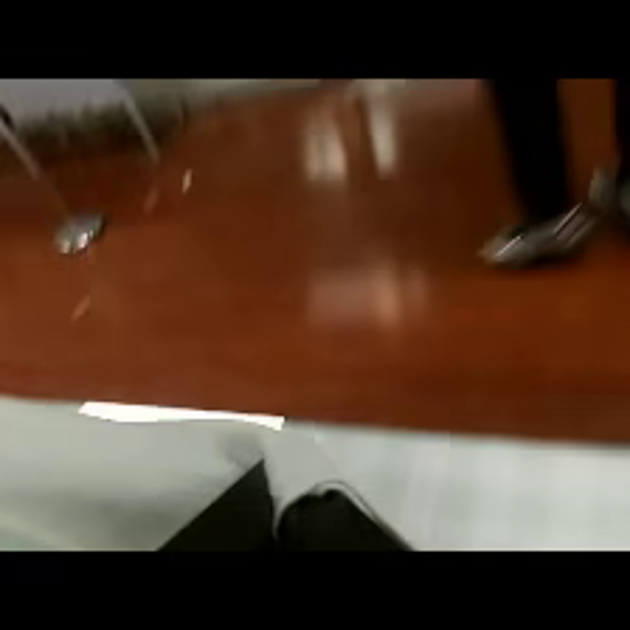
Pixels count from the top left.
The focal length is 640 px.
What's the camera depth reading for the spot at <248, 485>? 172 mm
In this picture, how far from the camera is the spot at <313, 518>? 150 mm
What is the distance between the camera and the spot at <198, 532>? 141 mm
